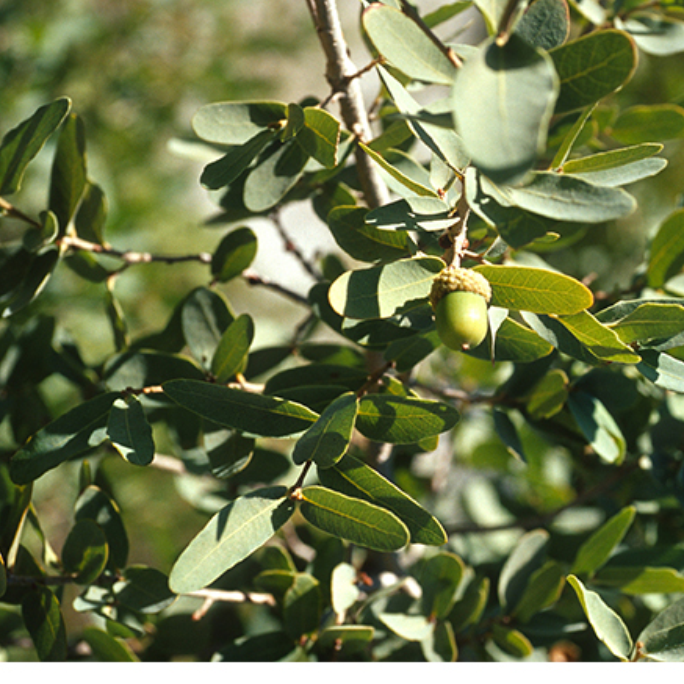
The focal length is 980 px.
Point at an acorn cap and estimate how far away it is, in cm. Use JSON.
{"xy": [459, 284], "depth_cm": 19.5}
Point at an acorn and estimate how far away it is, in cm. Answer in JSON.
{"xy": [460, 307], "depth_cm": 18.8}
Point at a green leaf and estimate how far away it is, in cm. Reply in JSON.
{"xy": [241, 409], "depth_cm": 21.8}
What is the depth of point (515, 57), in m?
0.169
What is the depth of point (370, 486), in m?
0.220
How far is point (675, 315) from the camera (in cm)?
20.8
